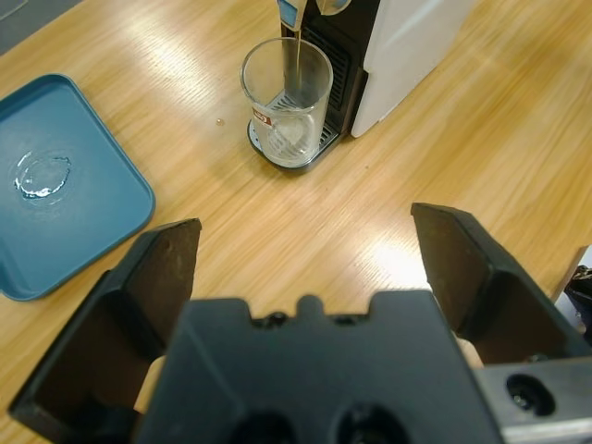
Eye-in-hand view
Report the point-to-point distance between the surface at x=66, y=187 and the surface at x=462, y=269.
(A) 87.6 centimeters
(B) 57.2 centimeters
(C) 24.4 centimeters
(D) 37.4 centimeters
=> (D) 37.4 centimeters
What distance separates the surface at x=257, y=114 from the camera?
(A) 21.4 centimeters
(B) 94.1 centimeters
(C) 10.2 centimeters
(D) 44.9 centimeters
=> (A) 21.4 centimeters
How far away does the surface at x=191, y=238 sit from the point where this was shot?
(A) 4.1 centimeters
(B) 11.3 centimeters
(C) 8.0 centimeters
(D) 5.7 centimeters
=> (B) 11.3 centimeters
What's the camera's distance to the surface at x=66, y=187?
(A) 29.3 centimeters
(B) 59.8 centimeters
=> (A) 29.3 centimeters
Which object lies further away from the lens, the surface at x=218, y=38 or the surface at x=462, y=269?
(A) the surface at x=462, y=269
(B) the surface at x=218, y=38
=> (B) the surface at x=218, y=38
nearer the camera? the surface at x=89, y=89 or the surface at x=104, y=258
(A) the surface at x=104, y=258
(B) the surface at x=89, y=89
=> (A) the surface at x=104, y=258
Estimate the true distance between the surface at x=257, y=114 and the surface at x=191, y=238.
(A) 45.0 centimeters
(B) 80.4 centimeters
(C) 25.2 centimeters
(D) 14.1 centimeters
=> (D) 14.1 centimeters
